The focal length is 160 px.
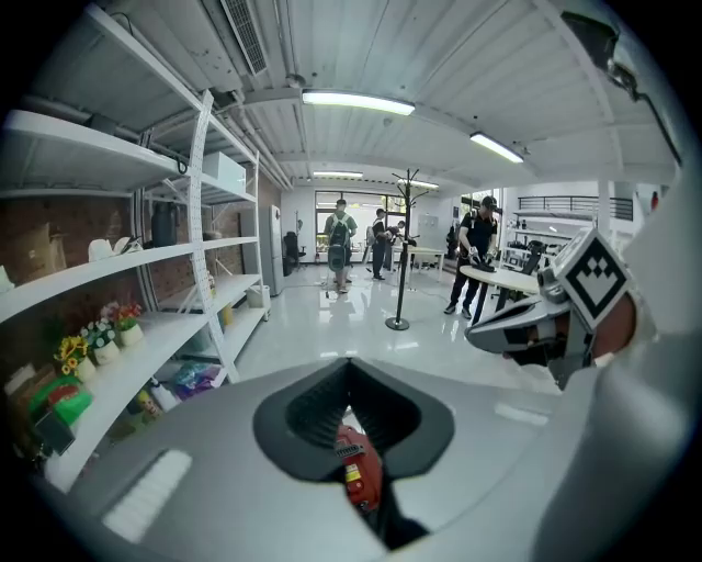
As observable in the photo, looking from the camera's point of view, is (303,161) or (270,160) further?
(303,161)

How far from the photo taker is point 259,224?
7.121ft

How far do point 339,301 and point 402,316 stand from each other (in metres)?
0.96

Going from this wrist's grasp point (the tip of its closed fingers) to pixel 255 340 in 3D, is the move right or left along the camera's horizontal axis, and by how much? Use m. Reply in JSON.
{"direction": "left", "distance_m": 0.950}

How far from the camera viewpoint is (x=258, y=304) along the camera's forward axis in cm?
176.1

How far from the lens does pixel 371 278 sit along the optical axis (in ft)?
12.63

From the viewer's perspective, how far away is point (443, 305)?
233.7 centimetres

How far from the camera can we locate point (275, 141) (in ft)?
7.55

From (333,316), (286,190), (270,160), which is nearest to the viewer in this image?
(333,316)

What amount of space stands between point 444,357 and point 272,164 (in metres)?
3.98

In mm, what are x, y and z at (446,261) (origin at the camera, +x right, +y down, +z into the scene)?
(3383, -794, 5343)

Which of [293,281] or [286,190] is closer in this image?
[293,281]

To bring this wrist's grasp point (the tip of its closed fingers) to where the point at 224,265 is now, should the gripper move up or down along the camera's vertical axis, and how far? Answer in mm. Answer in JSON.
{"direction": "up", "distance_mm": 306}

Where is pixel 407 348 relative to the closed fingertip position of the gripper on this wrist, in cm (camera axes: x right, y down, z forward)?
(51.5, 54.3, 132.5)

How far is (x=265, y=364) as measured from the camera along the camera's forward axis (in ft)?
3.83

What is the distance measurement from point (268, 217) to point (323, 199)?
2.86m

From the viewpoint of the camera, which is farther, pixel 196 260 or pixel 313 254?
pixel 313 254

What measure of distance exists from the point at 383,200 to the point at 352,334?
4.45 meters

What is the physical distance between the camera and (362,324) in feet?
6.09

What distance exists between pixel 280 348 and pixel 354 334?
743 mm

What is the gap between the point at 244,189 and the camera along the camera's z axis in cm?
122.1

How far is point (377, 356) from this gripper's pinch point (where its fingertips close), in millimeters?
1377

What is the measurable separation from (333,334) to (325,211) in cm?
408.0

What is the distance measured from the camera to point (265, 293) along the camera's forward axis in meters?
1.81

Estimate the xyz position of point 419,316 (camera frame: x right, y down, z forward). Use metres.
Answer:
(0.886, 0.421, 2.032)

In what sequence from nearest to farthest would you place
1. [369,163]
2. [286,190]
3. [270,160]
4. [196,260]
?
[196,260], [270,160], [369,163], [286,190]

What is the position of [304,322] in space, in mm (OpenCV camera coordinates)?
(-546, 445, 1871)
